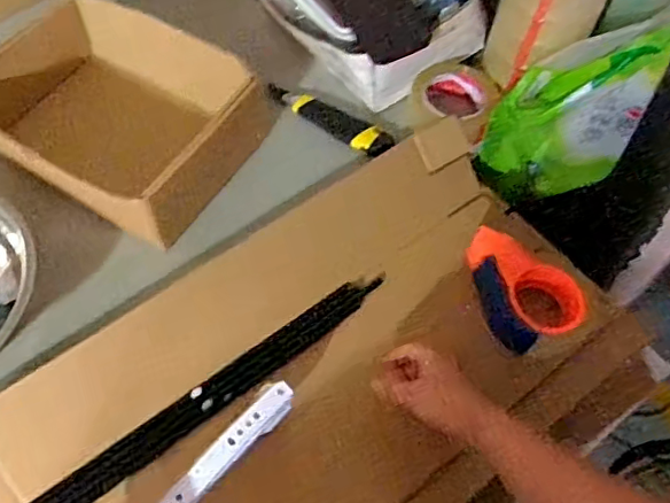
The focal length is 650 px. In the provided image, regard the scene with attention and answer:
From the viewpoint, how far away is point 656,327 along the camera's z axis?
986 mm

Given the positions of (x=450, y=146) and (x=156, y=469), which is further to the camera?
(x=450, y=146)

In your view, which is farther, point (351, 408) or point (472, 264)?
point (472, 264)

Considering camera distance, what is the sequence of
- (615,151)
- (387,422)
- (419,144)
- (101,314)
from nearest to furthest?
(387,422), (101,314), (419,144), (615,151)

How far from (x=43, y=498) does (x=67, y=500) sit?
0.072ft

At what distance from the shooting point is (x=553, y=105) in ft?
2.666

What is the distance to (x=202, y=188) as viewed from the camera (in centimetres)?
74.4

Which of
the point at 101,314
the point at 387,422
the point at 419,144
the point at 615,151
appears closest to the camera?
the point at 387,422

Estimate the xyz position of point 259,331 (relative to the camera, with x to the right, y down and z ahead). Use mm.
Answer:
(-79, 82, 687)

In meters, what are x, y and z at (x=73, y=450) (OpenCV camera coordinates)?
(-0.255, 0.193, 0.642)

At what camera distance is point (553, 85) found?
81.1 cm

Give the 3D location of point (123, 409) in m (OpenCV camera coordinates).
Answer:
(-0.213, 0.157, 0.660)

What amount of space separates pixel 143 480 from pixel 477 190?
0.518 metres

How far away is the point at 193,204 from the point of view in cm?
74.0

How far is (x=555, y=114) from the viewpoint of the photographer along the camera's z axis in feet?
2.692

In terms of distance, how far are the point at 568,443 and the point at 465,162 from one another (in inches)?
13.45

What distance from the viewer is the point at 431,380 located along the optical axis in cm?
63.2

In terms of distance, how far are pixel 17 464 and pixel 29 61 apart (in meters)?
0.493

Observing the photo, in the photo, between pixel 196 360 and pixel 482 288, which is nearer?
pixel 196 360

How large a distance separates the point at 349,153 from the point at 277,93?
0.137 metres

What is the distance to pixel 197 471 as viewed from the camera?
1.959 ft

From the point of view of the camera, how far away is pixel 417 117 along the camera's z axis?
84.6 cm

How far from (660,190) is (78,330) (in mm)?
752
